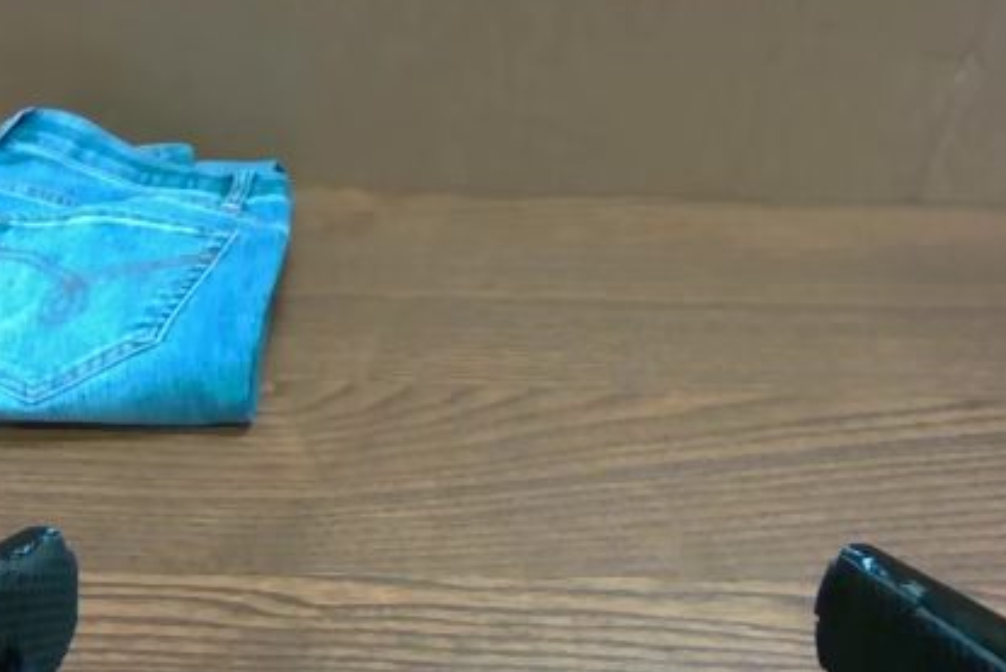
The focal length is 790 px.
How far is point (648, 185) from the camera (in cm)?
62.2
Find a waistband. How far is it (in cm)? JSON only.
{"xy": [49, 127], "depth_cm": 52.7}
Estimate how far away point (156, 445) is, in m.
0.361
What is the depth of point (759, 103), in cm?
58.7
